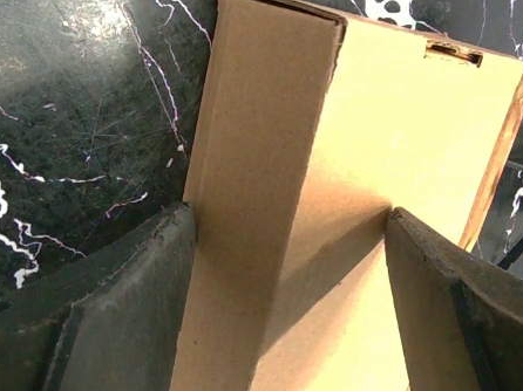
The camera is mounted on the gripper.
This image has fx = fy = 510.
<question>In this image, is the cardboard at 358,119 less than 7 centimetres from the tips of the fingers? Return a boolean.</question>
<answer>true</answer>
